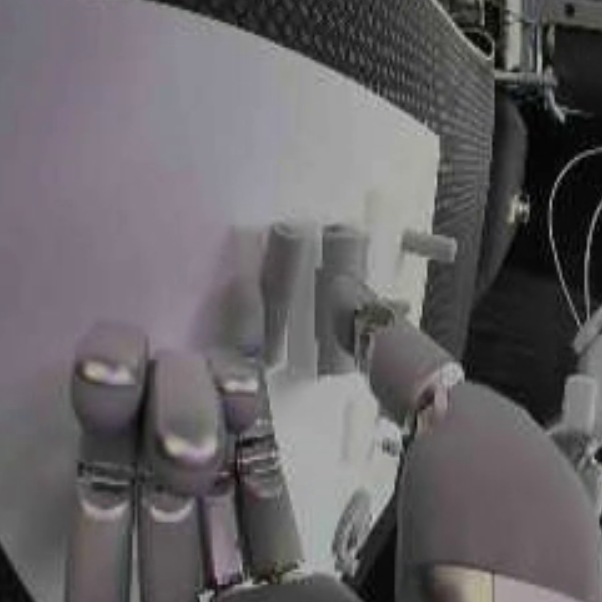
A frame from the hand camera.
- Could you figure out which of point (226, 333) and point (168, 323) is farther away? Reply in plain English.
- Point (226, 333), I'd say.
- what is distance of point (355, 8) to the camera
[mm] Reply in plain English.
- 184mm or so.
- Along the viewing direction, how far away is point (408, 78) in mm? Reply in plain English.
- Somewhere near 256mm.
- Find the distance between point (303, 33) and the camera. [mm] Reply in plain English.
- Maybe 152mm.
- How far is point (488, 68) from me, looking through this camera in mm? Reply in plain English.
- Approximately 488mm.
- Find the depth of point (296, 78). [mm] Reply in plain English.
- 152mm or so.
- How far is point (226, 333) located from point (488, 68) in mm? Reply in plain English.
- It's about 599mm.
